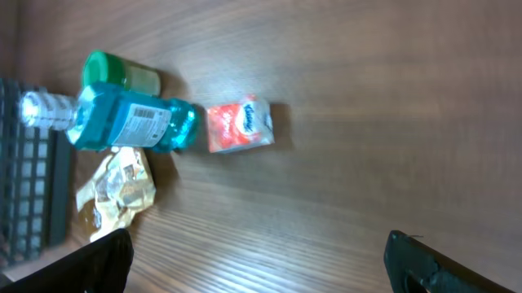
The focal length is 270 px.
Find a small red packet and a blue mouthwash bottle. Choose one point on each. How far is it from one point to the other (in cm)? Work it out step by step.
Small red packet: at (240, 120), depth: about 27.3 cm
Blue mouthwash bottle: at (115, 117), depth: about 27.6 cm
Gap across the image: about 13.1 cm
Depth gap = 27.6 - 27.3 = 0.3 cm
Total distance = sqrt(gap across the image^2 + depth gap^2) = sqrt(13.1^2 + 0.3^2) = 13.1 cm
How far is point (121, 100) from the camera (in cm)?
27.3
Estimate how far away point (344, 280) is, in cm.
24.6
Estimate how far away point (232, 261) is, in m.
0.316
